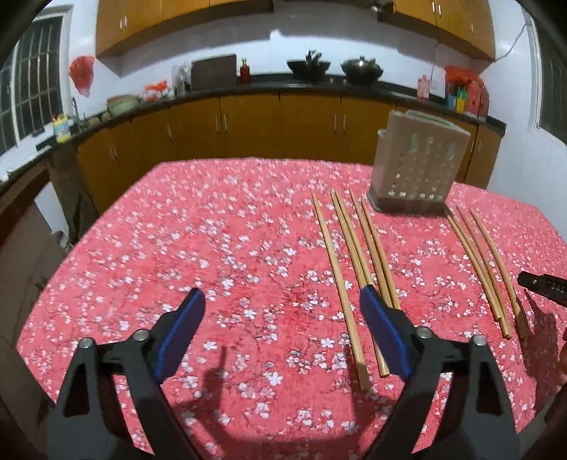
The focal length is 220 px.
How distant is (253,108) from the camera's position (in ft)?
3.934

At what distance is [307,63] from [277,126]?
1.631ft

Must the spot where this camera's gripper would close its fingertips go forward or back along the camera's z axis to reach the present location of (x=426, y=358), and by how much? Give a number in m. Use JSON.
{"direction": "back", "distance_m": 0.077}

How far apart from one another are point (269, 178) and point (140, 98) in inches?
83.38

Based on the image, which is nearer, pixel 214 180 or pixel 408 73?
pixel 214 180

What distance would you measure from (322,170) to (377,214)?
0.493ft

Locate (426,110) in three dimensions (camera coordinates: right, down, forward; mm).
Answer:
(969, -809, 1082)

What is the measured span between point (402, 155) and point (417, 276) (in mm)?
149

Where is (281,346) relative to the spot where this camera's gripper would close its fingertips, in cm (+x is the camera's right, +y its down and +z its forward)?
(-0.1, 5.5, 2.0)

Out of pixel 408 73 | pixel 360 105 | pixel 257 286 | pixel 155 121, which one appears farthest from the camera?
pixel 408 73

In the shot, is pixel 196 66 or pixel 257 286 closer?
pixel 257 286

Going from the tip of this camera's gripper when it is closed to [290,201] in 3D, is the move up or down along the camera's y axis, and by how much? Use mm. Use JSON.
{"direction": "up", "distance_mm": 75}

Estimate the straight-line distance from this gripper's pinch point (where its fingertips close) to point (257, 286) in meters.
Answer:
0.073

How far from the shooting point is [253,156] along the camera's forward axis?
55.53 inches

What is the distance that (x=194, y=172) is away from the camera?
40.0 cm

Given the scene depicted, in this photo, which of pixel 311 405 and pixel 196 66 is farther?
pixel 196 66

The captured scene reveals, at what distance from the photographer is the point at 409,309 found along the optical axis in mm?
170

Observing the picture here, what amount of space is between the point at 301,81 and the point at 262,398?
5.315 ft

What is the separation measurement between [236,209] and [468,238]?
1.133 ft

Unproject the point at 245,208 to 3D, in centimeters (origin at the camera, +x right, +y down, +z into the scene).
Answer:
(-5.2, -2.9, 29.7)

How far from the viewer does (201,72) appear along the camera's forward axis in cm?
141.3

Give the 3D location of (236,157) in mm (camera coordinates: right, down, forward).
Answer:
(-317, -496, 1417)

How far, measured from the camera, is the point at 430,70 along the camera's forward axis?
124.8 centimetres

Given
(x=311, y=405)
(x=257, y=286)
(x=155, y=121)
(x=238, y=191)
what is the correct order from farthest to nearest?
1. (x=155, y=121)
2. (x=238, y=191)
3. (x=257, y=286)
4. (x=311, y=405)

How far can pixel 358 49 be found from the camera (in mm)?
1270

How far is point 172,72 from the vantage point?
1.349m

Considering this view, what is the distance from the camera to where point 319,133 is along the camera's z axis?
128.6cm
